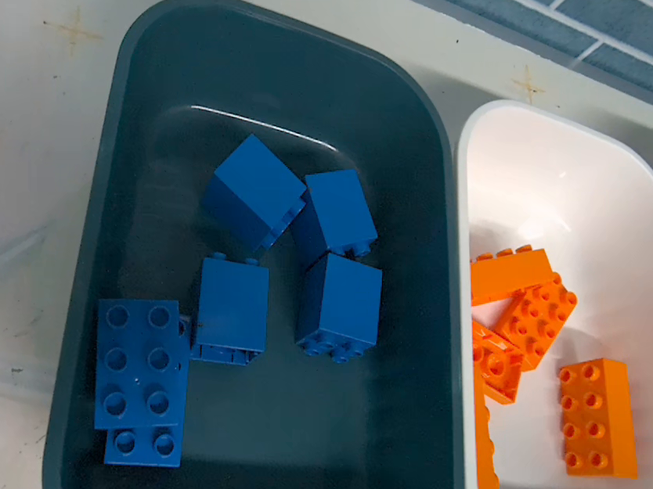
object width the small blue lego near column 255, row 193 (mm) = 43
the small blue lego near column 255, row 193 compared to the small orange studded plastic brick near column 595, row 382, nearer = small blue lego
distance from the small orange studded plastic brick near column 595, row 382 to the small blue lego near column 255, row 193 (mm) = 229
